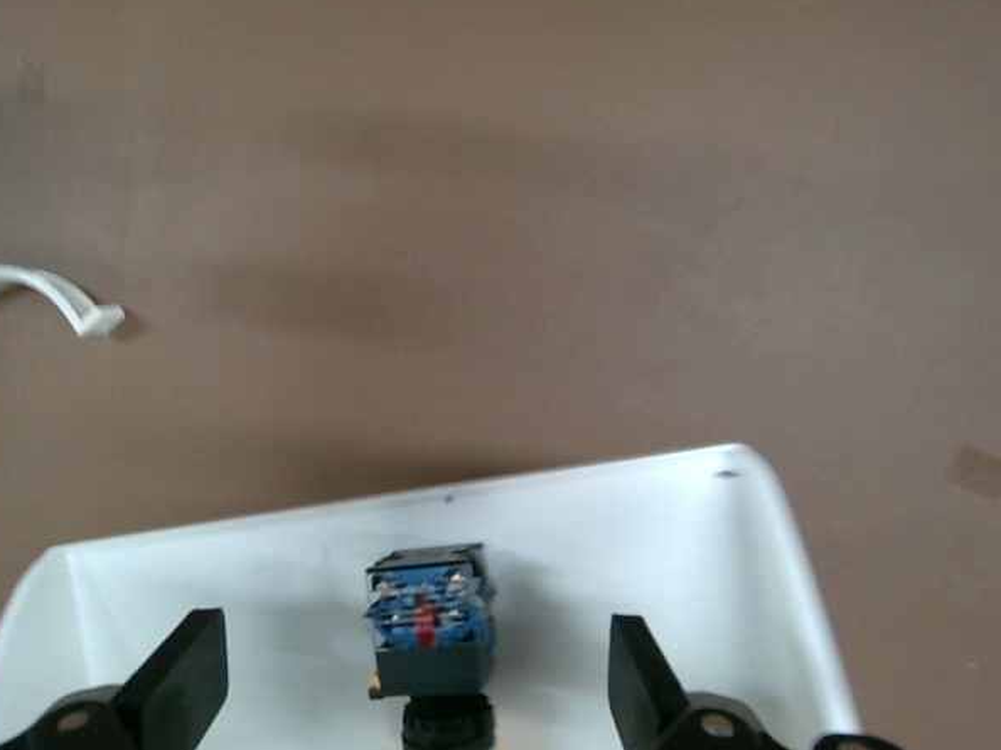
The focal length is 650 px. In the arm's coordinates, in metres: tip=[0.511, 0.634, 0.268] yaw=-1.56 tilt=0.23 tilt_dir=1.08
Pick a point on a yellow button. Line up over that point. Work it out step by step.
Yellow button: pixel (430, 629)
Going straight down, the gripper lands at: (454, 581)
Error right in the picture ≈ -0.006 m
Error up in the picture ≈ -0.013 m
Picture right, in the arm's axes = (cos(yaw), sin(yaw)) = (cos(-1.56), sin(-1.56)) = (0.011, -1.000)
Picture up, in the arm's axes = (-sin(yaw), cos(yaw)) = (1.000, 0.011)
Move = error right × picture right + error up × picture up = -0.006 × (0.011, -1.000) + (-0.013) × (1.000, 0.011) = (-0.013, 0.006) m
New position = tip + move = (0.511, 0.634) + (-0.013, 0.006) = (0.498, 0.640) m
Length of the move = √((-0.013)² + 0.006²) = 0.014 m
Lined up already (within 0.02 m)? 0.014 < 0.02, so yes
